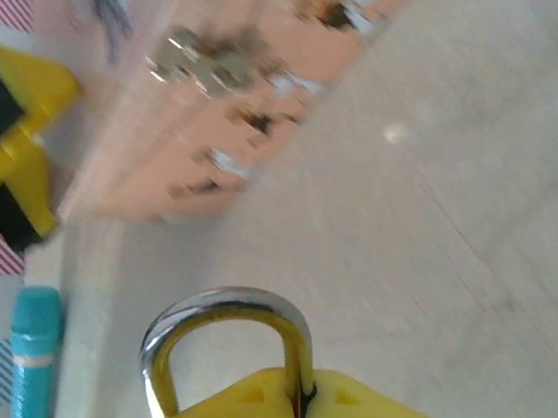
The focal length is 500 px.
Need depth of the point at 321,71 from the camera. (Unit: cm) 21.2
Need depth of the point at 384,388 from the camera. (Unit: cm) 18.7
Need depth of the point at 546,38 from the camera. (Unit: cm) 15.0
